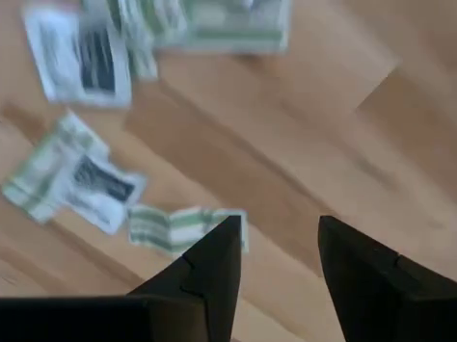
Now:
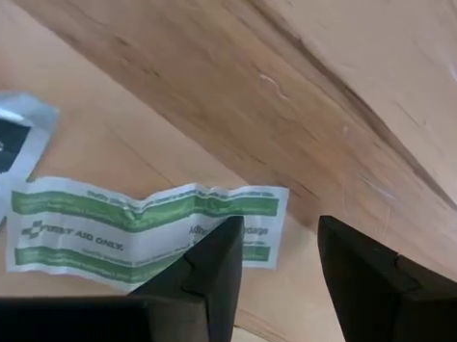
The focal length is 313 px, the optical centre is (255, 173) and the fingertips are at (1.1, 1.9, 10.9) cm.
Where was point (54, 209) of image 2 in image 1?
[142, 218]
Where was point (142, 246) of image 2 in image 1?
[173, 236]
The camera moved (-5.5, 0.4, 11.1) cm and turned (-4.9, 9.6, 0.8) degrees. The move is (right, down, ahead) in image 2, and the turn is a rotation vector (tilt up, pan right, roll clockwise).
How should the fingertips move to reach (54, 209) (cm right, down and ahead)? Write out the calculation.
Match in image 1: (142, 218)
Lens distortion: small
With the camera's turn undone = (142, 218) rotated by (4.9, -9.6, -0.8) degrees = (80, 195)
Parallax in x = 80 − 54 = 26 px
Pixels from centre = 80 − 255 = -175 px
Depth = (focal length × move right − pixels from centre × move ahead) / parallax = (313 × (-5.5) − (-175) × 11.1) / 26 = (-1721.5 − (-1942.5)) / 26 = 221 / 26 = 8.5 cm
Right of the camera = (x − centre x) × depth / focal length = (54 − 255) × 8.5 / 313 = -5.5 cm
Down from the camera = (y − centre y) × depth / focal length = (209 − 173) × 8.5 / 313 = 1.0 cm
Offset = (right, down, depth) − fingertips = (-5.5, 1.0, 8.5) − (1.1, 1.9, 10.9) = (-6.6, -0.9, -2.4) cm
Between the fingers? no
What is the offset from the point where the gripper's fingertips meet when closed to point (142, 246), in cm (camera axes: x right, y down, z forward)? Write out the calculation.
Match in image 1: (173, 236)
Lens distortion: small
With the camera's turn undone = (173, 236) rotated by (4.9, -9.6, -0.8) degrees = (116, 213)
Parallax in y = 213 − 246 = -33 px
Pixels from centre = 213 − 173 = 40 px
Depth = (focal length × move down − pixels from centre × move ahead) / parallax = (313 × 0.4 − 40 × 11.1) / (-33) = (125.2 − 444) / (-33) = -318.8 / (-33) = 9.7 cm
Right of the camera = (x − centre x) × depth / focal length = (142 − 255) × 9.7 / 313 = -3.5 cm
Down from the camera = (y − centre y) × depth / focal length = (246 − 173) × 9.7 / 313 = 2.3 cm
Offset = (right, down, depth) − fingertips = (-3.5, 2.3, 9.7) − (1.1, 1.9, 10.9) = (-4.6, 0.4, -1.2) cm
Between the fingers? maybe
